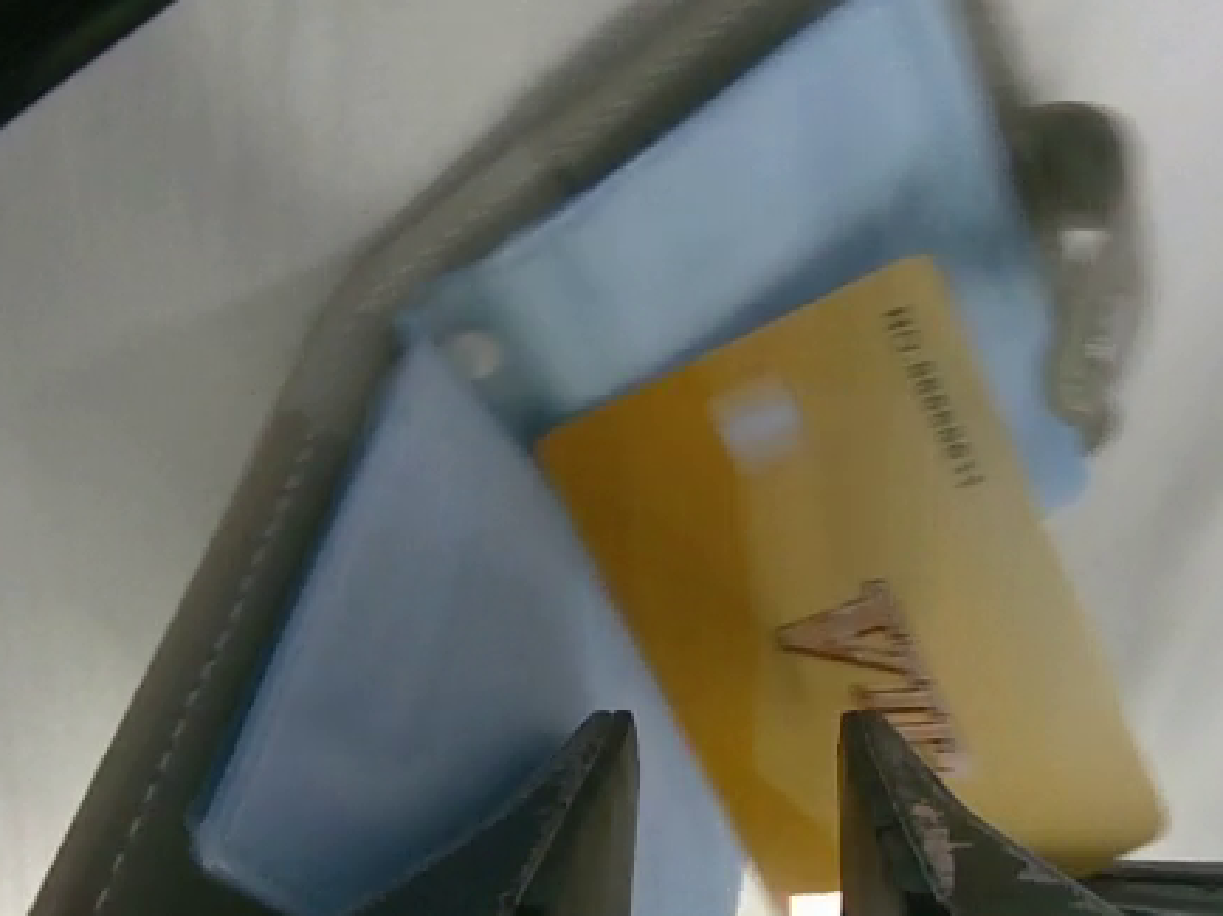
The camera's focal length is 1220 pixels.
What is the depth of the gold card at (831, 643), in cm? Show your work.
True span ≈ 5.2 cm
Endpoints: (678, 717), (1046, 541)
Span in pixels = √((1046 − 678)² + (717 − 541)²) = 408 px
Depth = focal length × true span ÷ span in pixels = 1220 × 5.2 ÷ 408 = 15.5 cm
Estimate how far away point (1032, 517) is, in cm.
15.3
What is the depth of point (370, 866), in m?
0.124
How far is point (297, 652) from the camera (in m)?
0.116
